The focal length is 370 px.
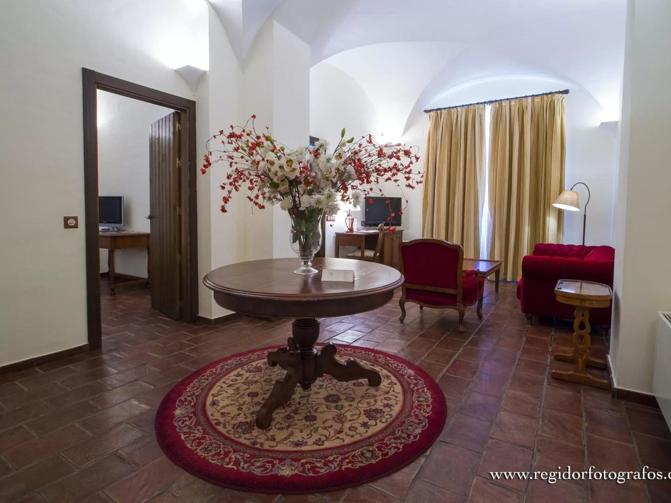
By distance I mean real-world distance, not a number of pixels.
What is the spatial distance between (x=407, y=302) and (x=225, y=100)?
3081 millimetres

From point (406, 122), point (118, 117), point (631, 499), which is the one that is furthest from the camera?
point (406, 122)

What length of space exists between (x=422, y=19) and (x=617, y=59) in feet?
8.90

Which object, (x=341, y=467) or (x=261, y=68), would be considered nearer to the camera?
(x=341, y=467)

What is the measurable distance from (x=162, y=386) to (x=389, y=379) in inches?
58.4

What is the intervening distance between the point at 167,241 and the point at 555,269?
395cm

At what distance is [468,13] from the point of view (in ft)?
13.4

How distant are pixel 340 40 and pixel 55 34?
2784mm

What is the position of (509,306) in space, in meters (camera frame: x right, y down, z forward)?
(2.19, 0.68, 4.58)

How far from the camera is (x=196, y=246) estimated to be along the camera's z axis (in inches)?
148

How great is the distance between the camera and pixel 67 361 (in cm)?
281

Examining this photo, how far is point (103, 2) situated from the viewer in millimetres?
2927

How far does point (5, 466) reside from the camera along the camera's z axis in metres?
1.62

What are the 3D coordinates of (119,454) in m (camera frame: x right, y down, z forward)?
(-0.99, 0.93, 1.70)

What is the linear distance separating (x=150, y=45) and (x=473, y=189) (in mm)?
5267

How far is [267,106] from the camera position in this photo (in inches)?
146

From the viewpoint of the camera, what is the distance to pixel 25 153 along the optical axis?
8.48ft

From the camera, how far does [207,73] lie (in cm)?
354

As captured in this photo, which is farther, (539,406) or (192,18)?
(192,18)

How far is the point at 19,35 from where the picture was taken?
99.4 inches

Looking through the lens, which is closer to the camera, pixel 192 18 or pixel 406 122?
pixel 192 18

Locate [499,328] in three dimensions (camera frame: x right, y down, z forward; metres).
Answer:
(1.65, 0.78, 3.66)

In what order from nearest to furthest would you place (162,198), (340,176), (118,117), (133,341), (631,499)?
(631,499), (340,176), (133,341), (162,198), (118,117)
